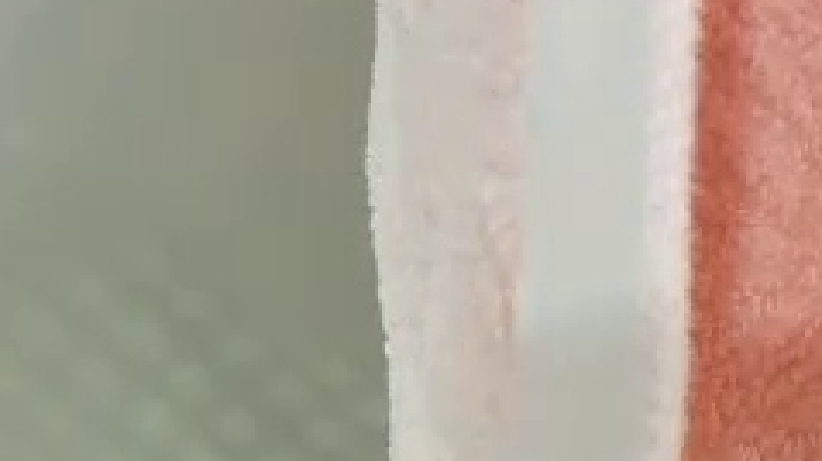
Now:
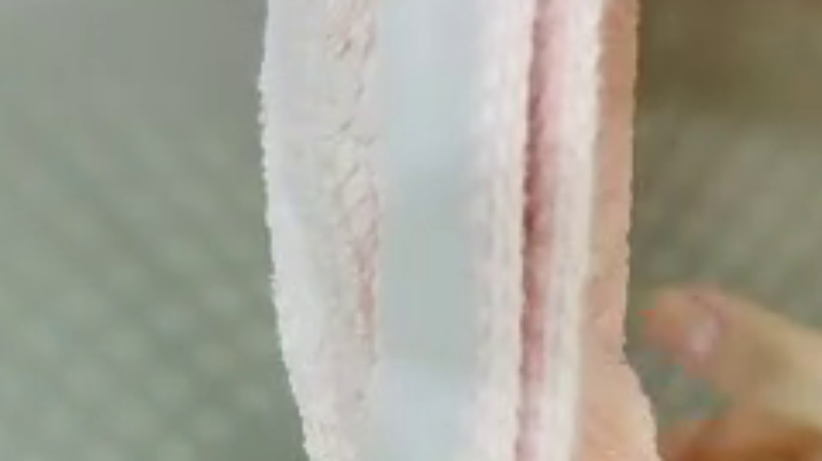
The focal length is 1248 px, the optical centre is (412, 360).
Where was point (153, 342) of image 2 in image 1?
[306, 457]
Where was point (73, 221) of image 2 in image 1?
[223, 338]
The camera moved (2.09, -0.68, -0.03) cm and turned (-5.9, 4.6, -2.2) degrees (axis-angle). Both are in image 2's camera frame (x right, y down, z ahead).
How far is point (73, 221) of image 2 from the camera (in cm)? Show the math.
Same point in image 1: (223, 338)
Lens distortion: too large to triangulate
Estimated depth ≈ 46.5 cm
